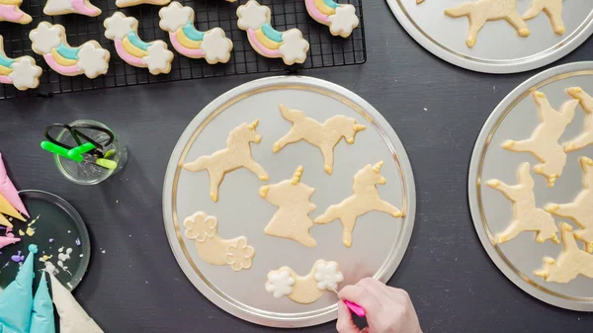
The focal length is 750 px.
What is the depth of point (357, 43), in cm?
98.9
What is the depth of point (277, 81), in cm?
98.2
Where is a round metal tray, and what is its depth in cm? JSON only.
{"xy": [256, 212], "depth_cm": 98.8}
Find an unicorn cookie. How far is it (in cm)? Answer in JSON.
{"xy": [360, 202], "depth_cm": 98.2}
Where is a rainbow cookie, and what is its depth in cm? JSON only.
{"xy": [67, 53], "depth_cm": 96.1}
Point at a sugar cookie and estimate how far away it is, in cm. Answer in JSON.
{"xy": [547, 137], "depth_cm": 98.2}
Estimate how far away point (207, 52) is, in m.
0.961
